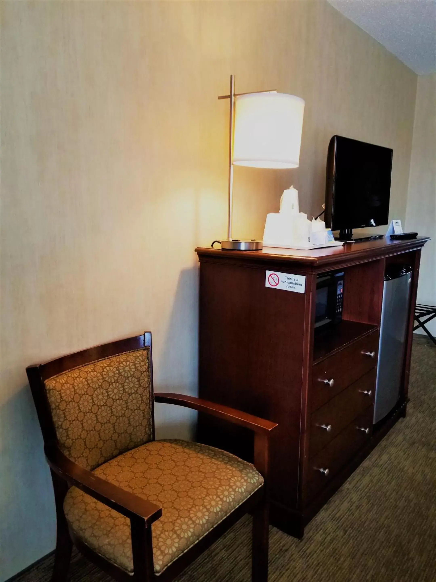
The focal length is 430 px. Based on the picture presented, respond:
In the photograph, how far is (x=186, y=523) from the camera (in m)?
1.18

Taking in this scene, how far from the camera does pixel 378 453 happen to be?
234 cm

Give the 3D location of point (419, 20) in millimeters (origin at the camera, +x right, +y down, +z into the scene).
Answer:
(1330, -1788, 2869)

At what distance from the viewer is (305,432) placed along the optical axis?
5.45 ft

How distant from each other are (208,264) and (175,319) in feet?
0.93

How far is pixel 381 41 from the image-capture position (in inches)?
127

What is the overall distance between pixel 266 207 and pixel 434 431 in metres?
1.66

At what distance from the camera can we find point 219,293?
1854 millimetres

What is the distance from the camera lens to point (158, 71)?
5.45ft

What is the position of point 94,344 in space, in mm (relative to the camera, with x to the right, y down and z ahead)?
(-454, 197, 1592)

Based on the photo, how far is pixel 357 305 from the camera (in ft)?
7.49

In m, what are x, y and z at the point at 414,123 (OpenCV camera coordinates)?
(1.87, -1.59, 4.14)

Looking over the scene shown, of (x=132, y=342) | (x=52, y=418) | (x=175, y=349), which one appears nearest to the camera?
(x=52, y=418)

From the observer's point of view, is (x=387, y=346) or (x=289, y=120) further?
(x=387, y=346)

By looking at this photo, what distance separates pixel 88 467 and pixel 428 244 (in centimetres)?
391

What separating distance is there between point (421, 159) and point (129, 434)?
389cm

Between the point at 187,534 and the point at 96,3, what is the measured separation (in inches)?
64.8

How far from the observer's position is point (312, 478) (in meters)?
1.79

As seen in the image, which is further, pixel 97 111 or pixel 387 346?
pixel 387 346

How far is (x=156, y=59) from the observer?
1.65 meters

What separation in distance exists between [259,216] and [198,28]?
909mm

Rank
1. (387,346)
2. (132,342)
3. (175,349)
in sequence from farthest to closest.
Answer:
(387,346), (175,349), (132,342)
